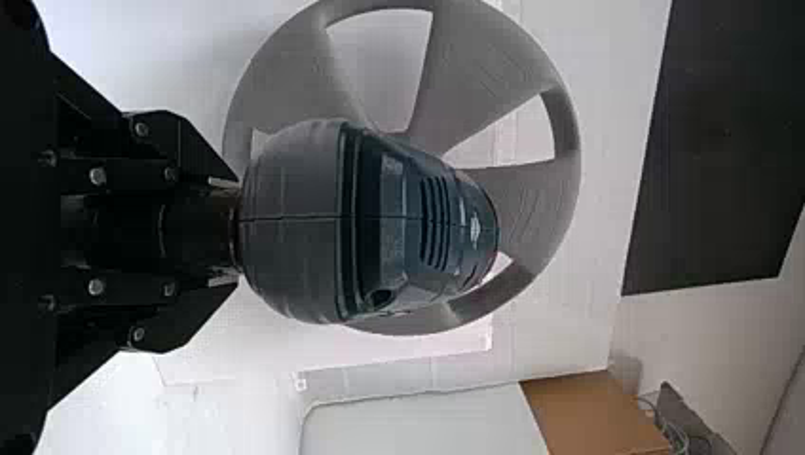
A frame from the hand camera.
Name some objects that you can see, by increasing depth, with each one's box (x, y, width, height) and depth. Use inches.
- gray spoked wheel: [224, 0, 357, 336], 11.2 in
- black rectangular panel: [623, 0, 182, 294], 46.6 in
- brown cardboard box: [522, 372, 148, 83], 47.9 in

